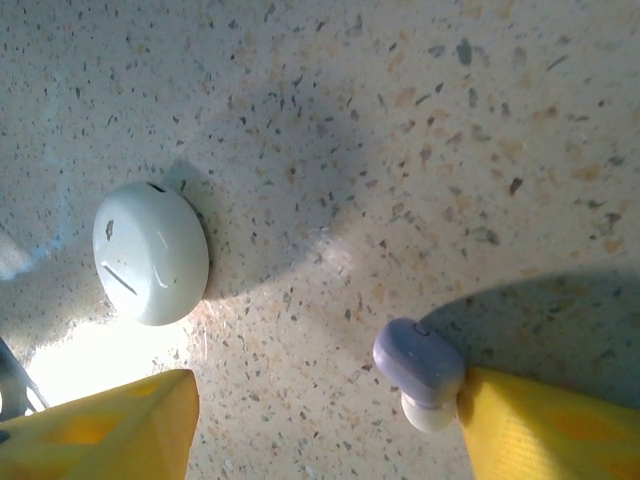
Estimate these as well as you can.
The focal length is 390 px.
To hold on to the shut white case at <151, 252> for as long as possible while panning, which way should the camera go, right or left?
left
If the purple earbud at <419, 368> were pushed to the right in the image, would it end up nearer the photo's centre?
no
